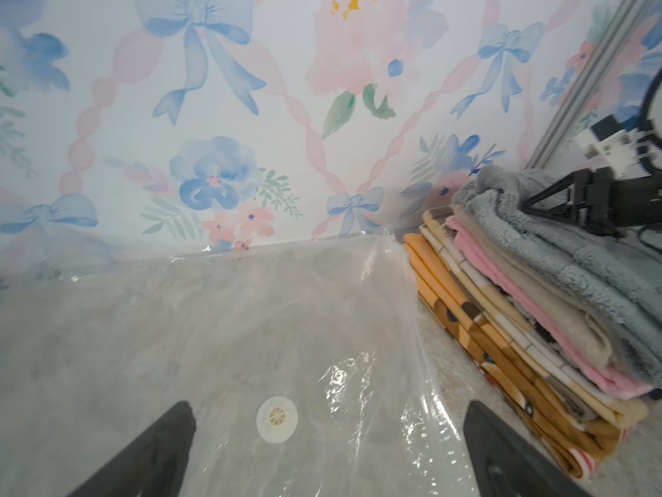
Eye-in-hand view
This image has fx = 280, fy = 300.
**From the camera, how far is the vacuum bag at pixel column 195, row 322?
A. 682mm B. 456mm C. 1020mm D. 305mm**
B

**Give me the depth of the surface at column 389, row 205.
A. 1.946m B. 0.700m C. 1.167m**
B

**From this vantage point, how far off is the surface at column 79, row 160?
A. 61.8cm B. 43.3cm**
B

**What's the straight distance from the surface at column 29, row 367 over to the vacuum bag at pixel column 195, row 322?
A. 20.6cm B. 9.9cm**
A

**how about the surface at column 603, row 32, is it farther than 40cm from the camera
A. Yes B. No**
A

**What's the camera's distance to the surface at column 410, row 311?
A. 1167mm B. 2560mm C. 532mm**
C

